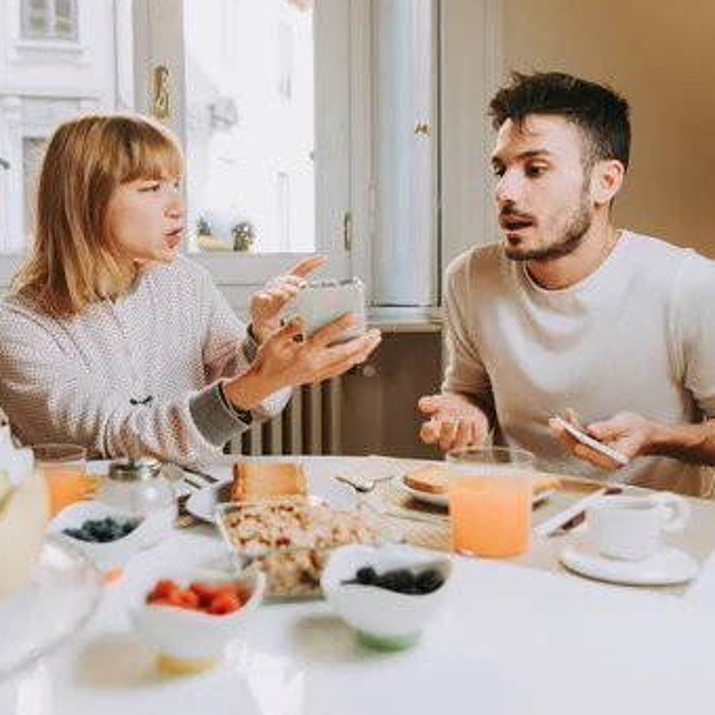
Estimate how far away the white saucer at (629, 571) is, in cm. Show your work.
Endpoints: (560, 563), (700, 566)
Actual size ≈ 14.2 cm
Size in pixels = √((700 − 560)² + (566 − 563)²) = 140 px
Focal length ≈ 830 px
Distance from the camera = focal length × actual size / size in pixels = 830 × 14.2 / 140 = 84.2 cm
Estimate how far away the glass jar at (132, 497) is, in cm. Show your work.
Endpoints: (142, 457), (142, 547)
Actual size ≈ 10.1 cm
Size in pixels = 547 − 457 = 90 px
Distance from the camera = focal length × actual size / size in pixels = 830 × 10.1 / 90 = 93.1 cm
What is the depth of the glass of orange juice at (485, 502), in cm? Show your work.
Endpoints: (490, 445), (490, 558)
Actual size ≈ 12.3 cm
Size in pixels = 558 − 445 = 113 px
Distance from the camera = focal length × actual size / size in pixels = 830 × 12.3 / 113 = 90.3 cm
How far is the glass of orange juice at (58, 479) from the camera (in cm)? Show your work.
Endpoints: (54, 443), (54, 516)
Actual size ≈ 8.4 cm
Size in pixels = 516 − 443 = 73 px
Distance from the camera = focal length × actual size / size in pixels = 830 × 8.4 / 73 = 95.5 cm
